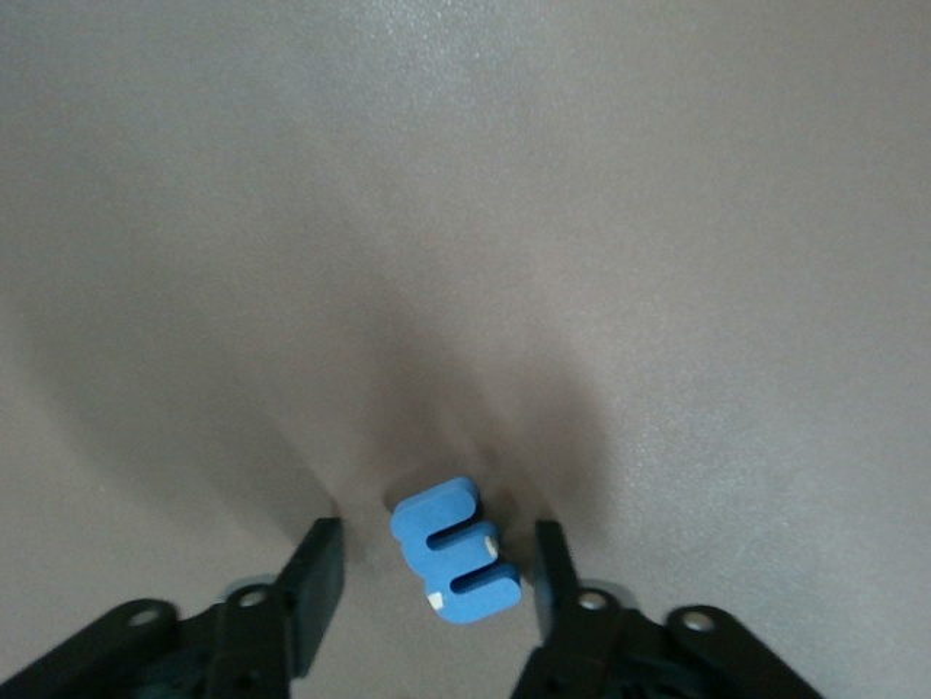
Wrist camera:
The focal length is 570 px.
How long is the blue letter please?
3.8 centimetres.
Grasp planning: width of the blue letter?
2.5 centimetres.
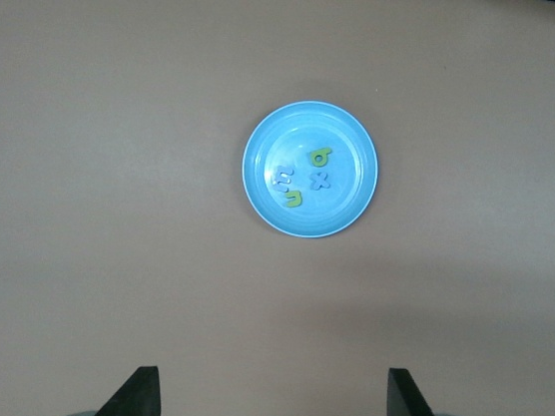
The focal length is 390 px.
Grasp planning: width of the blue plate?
20.1 centimetres.
